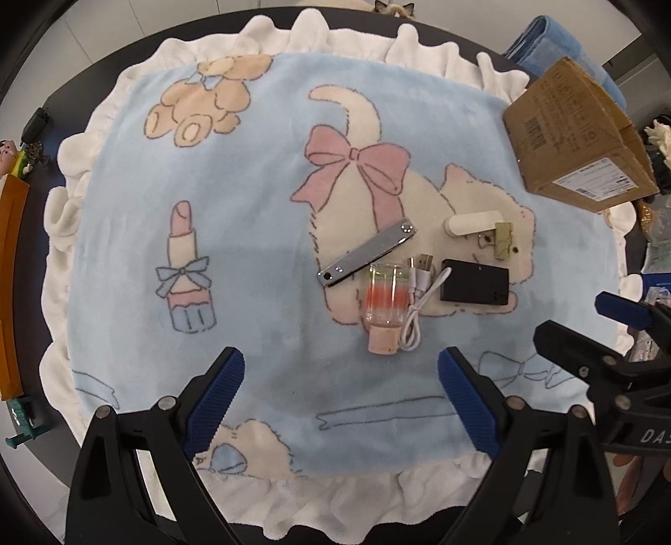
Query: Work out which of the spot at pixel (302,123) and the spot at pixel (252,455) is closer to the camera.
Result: spot at pixel (252,455)
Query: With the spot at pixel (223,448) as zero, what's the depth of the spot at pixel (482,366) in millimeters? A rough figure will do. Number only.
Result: 36
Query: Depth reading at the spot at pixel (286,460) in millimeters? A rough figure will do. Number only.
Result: 160
